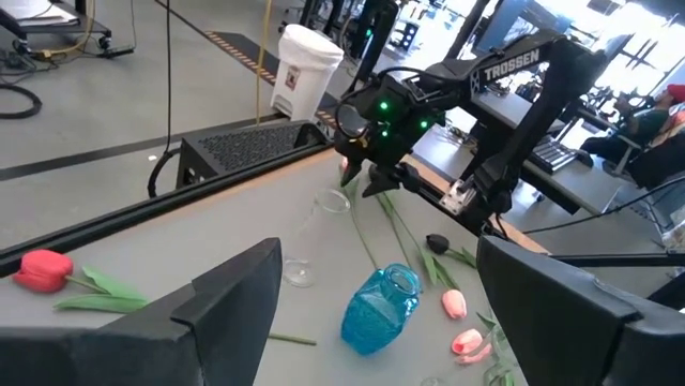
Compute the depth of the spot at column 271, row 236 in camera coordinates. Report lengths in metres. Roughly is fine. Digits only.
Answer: 0.5
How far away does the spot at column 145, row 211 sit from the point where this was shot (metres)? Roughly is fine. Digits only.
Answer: 0.5
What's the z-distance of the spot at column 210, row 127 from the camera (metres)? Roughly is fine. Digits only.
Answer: 2.2
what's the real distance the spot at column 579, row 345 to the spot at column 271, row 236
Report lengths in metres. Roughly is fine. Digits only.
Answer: 0.5
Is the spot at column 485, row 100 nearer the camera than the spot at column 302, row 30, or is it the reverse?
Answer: spot at column 485, row 100
